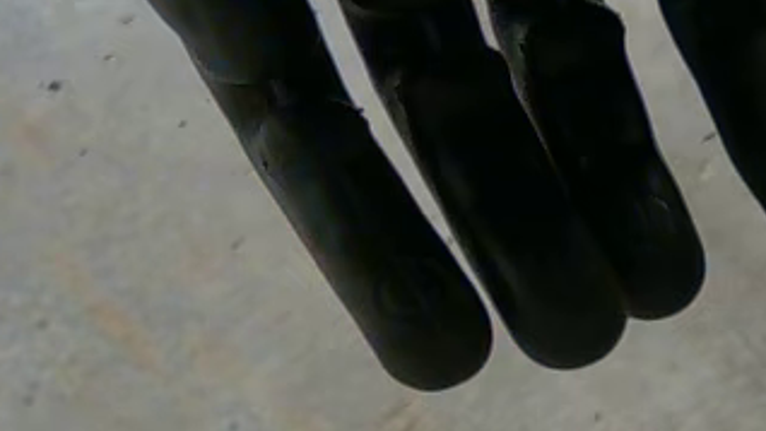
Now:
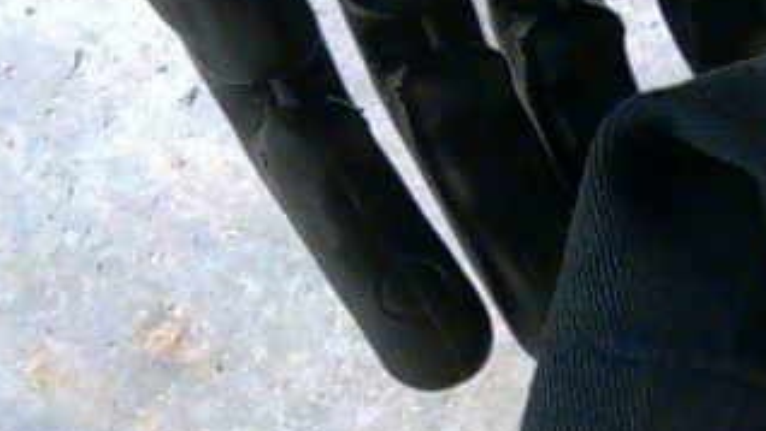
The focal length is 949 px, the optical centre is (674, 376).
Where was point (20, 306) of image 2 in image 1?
[300, 391]
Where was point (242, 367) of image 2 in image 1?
out of view
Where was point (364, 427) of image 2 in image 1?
out of view
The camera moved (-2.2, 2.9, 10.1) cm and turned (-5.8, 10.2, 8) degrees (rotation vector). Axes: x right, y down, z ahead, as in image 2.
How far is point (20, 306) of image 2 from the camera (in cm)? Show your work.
Match in image 1: (300, 391)
Lens distortion: too large to triangulate
Estimated depth ≈ 51.3 cm
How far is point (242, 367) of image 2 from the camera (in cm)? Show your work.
Match in image 1: out of view, so can't triangulate
Estimated depth ≈ 55.7 cm
